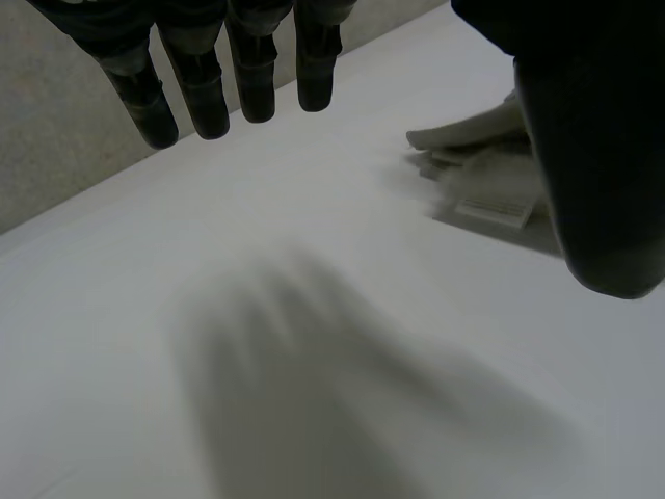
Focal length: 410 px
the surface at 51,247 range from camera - 46.3 centimetres
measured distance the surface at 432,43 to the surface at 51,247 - 58.3 centimetres
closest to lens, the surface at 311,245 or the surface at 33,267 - The surface at 311,245
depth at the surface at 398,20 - 79.4 centimetres
